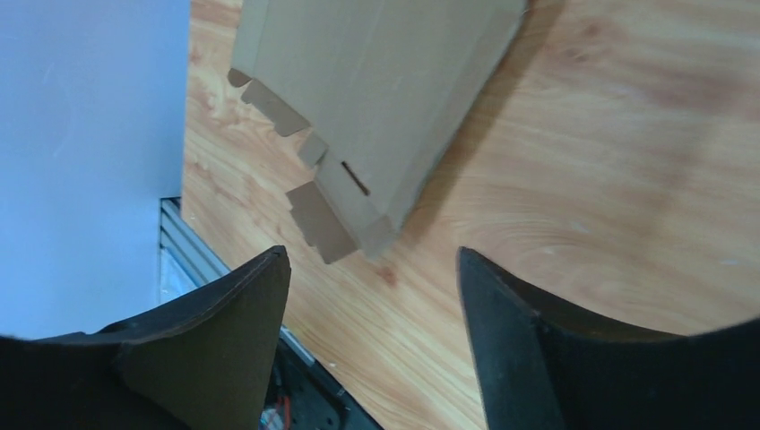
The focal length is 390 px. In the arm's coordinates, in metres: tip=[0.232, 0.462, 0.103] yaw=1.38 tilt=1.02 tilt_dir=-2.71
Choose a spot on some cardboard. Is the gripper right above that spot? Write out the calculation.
Cardboard: at (365, 69)
Going straight down, the gripper lands at: (476, 231)
Offset right in the image ≈ -0.080 m
Offset up in the image ≈ 0.100 m
Image right, in the arm's axes = (cos(yaw), sin(yaw)) = (cos(1.38), sin(1.38)) = (0.190, 0.982)
Image up, in the arm's axes = (-sin(yaw), cos(yaw)) = (-0.982, 0.190)
Move = offset right × image right + offset up × image up = -0.080 × (0.190, 0.982) + 0.100 × (-0.982, 0.190) = (-0.113, -0.060) m
Goal = tip + move = (0.232, 0.462) + (-0.113, -0.060) = (0.119, 0.402) m
Length of the move = √((-0.113)² + (-0.060)²) = 0.128 m
Lined up (within 0.02 m)? 0.128 ≥ 0.02, so no
